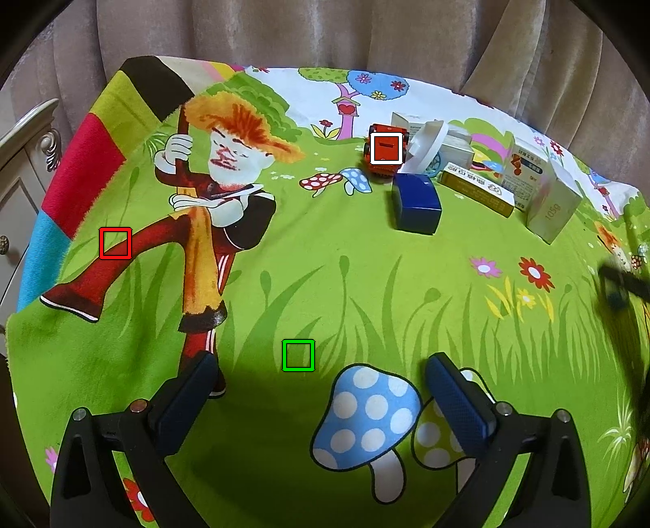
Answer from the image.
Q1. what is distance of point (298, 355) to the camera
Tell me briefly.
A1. Roughly 11.5 cm.

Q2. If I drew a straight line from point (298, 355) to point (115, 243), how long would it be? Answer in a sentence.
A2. They're about 12.0 cm apart.

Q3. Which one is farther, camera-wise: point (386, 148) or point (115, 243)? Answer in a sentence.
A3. Point (386, 148) sits farther back.

